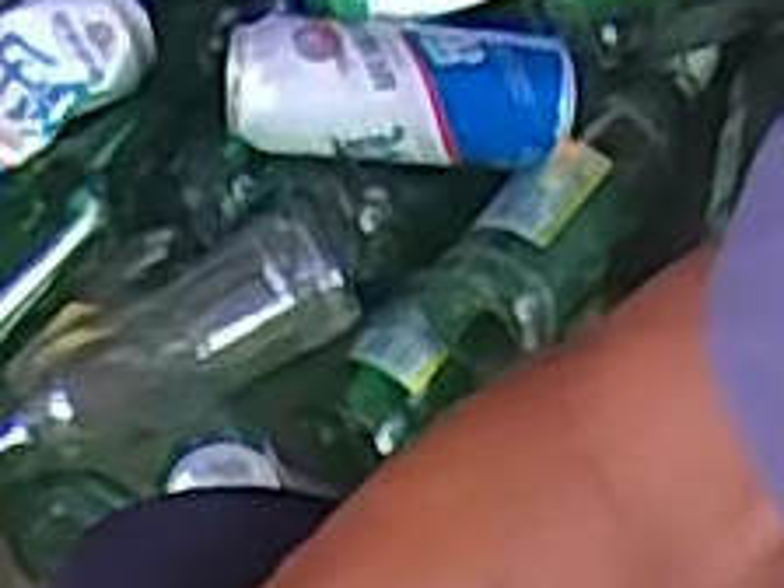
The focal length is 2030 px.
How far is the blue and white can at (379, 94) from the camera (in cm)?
101.6
